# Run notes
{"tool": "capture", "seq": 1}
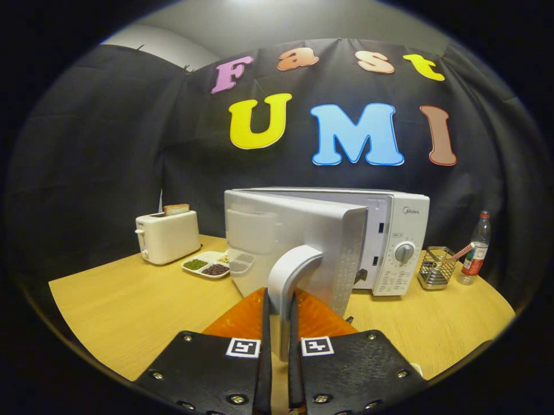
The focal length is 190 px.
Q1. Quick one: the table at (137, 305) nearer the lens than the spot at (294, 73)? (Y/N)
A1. Y

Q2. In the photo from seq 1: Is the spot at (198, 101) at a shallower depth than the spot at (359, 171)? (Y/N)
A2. N

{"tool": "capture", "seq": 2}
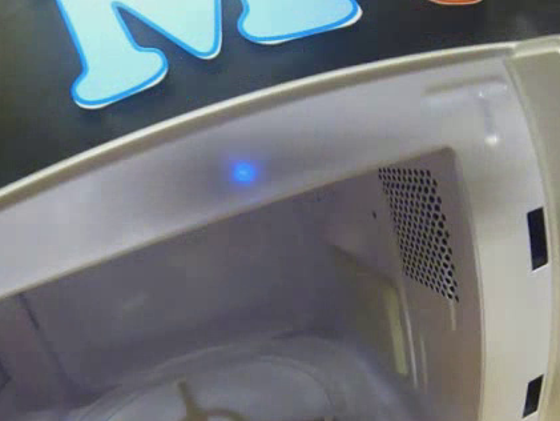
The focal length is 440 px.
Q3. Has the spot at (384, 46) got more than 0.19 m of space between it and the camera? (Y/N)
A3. Y

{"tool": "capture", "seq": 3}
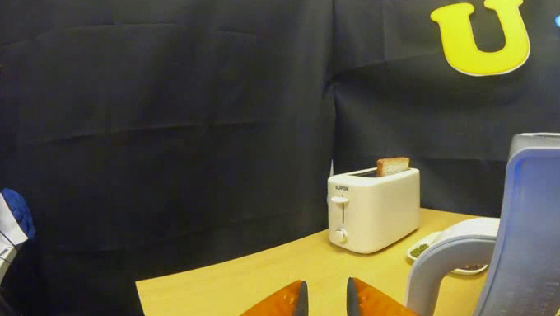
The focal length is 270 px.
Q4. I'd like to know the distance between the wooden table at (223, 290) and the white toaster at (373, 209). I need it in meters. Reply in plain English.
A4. ~0.311 m

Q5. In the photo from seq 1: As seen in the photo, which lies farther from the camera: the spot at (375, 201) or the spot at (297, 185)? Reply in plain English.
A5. I'd go with the spot at (297, 185).

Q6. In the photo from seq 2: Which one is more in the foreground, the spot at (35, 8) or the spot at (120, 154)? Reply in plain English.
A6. The nearer one is the spot at (120, 154).

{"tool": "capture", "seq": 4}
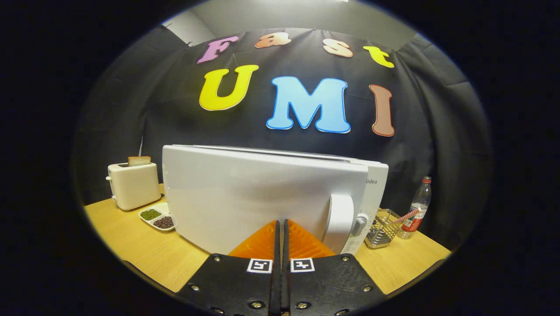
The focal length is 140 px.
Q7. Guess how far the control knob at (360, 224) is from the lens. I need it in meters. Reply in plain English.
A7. Its depth is about 0.175 m.

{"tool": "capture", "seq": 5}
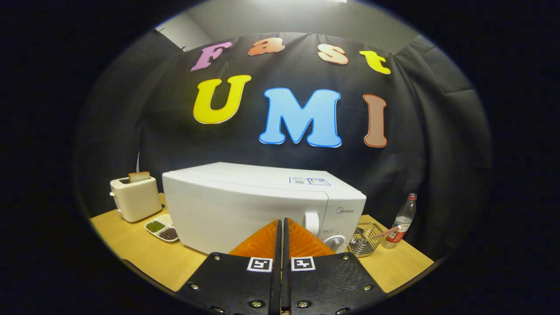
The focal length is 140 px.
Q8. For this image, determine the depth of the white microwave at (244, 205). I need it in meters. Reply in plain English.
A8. Close to 0.205 m.

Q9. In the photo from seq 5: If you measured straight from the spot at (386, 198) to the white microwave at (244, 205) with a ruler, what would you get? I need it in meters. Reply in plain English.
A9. Straight line: 0.689 m.

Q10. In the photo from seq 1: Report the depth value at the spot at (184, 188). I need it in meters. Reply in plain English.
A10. 0.892 m or so.

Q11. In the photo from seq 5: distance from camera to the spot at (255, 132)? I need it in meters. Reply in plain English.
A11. That's 0.571 m.

